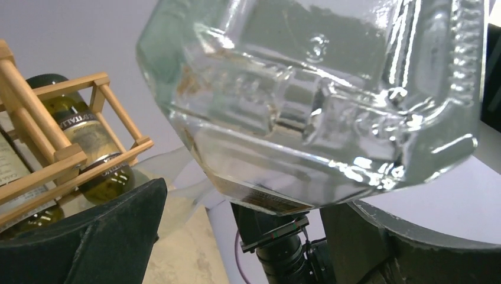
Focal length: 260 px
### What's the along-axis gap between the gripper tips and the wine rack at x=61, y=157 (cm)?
About 6.0 cm.

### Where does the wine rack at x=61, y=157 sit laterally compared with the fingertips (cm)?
It's 16.4 cm to the left.

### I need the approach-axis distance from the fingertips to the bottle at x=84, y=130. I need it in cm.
The bottle at x=84, y=130: 17.5 cm.

